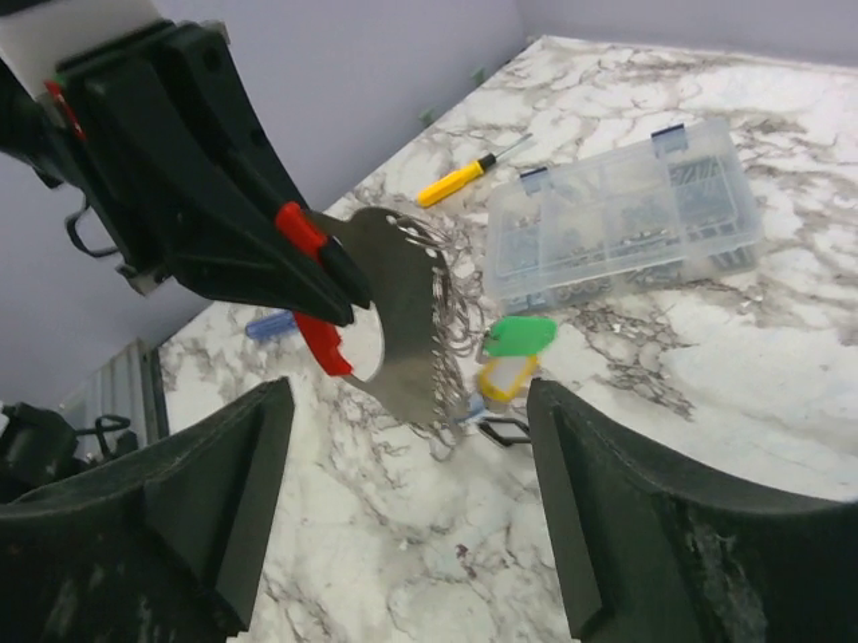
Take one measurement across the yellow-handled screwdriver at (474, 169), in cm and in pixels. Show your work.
Actual size ≈ 14.8 cm
Edges: (418, 202), (529, 139)
Size in the image = √((529 - 418)² + (202 - 139)²) = 128 px
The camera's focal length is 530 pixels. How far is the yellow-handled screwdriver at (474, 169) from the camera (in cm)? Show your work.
Depth = focal length · actual size / size in the image = 530 · 14.8 / 128 = 61.3 cm
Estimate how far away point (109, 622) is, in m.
0.069
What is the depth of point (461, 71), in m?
0.792
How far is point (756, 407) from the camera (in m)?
0.317
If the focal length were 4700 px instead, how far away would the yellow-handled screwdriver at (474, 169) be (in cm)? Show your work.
Depth = focal length · actual size / size in the image = 4700 · 14.8 / 128 = 543.4 cm
